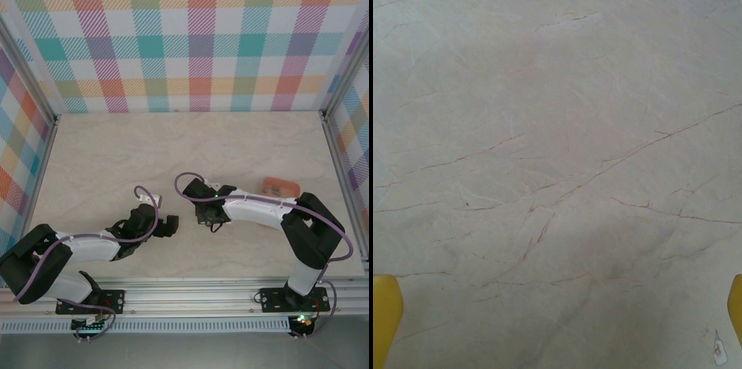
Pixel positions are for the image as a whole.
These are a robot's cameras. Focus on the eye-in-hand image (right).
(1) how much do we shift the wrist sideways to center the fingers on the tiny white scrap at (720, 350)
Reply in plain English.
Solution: The sideways correction needed to align the end effector with the tiny white scrap at (720, 350) is 5.9 cm to the right.
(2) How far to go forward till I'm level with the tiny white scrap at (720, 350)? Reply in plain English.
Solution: The axial distance from the jaws to the tiny white scrap at (720, 350) is 1.2 cm.
